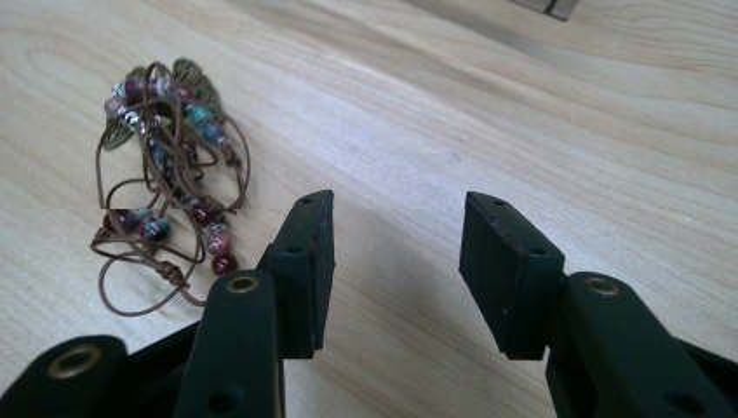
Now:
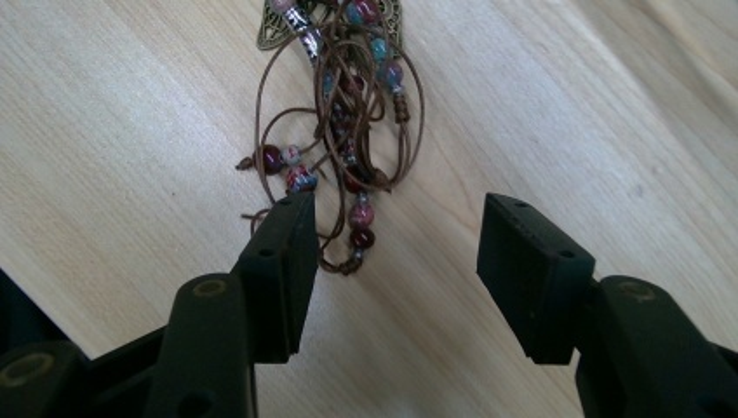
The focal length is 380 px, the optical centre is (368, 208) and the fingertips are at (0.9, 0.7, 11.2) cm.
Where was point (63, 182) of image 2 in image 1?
out of view
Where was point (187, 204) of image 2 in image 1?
[45, 294]
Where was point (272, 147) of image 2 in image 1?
[120, 209]
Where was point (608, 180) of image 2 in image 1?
[427, 157]
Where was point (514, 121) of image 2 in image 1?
[331, 139]
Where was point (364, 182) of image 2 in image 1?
[209, 213]
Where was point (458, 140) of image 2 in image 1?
[289, 166]
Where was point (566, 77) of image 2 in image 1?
[359, 98]
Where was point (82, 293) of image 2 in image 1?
out of view
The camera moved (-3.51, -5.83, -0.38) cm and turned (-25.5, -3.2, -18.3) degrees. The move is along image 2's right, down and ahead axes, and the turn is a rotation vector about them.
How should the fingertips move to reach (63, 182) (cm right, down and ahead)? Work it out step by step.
Match in image 1: out of view, so can't triangulate
Estimated depth ≈ 12.8 cm
Right of the camera = (x - centre x) · depth / focal length = (63 - 368) · 12.8 / 380 = -10.3 cm
Down from the camera = (y - centre y) · depth / focal length = (182 - 208) · 12.8 / 380 = -0.9 cm
From the fingertips = (right, down, depth) - fingertips = (-10.3, -0.9, 12.8) - (0.9, 0.7, 11.2) = (-11.2, -1.6, 1.6) cm
If I closed now, would that point be between the fingertips? no
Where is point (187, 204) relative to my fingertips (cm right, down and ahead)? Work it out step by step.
Match in image 1: (45, 294)
Lens distortion: small
Without the rotation = (45, 294) rotated by (25.5, 3.2, 18.3) degrees = (79, 19)
Shift in y = 19 - 204 = -185 px
Pixels from centre = 19 - 208 = -189 px
Depth = (focal length · move down - pixels from centre · move ahead) / shift = (380 · (-5.83) - (-189) · (-0.38)) / (-185) = (-2215.4 - 71.82) / (-185) = -2287.22 / (-185) = 12.4 cm
Right of the camera = (x - centre x) · depth / focal length = (187 - 368) · 12.4 / 380 = -5.9 cm
Down from the camera = (y - centre y) · depth / focal length = (204 - 208) · 12.4 / 380 = -0.1 cm
From the fingertips = (right, down, depth) - fingertips = (-5.9, -0.1, 12.4) - (0.9, 0.7, 11.2) = (-6.8, -0.8, 1.2) cm
If I closed now, would that point be between the fingertips? no
